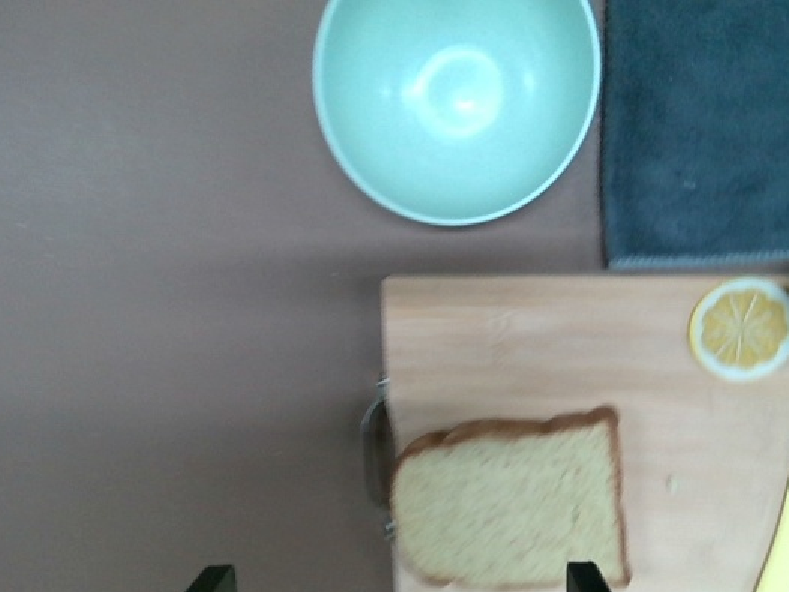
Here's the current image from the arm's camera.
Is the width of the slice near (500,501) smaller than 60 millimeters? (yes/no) No
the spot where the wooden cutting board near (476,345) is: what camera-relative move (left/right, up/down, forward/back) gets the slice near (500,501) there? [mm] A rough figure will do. 15 millimeters to the left, 95 millimeters up, 8 millimeters back
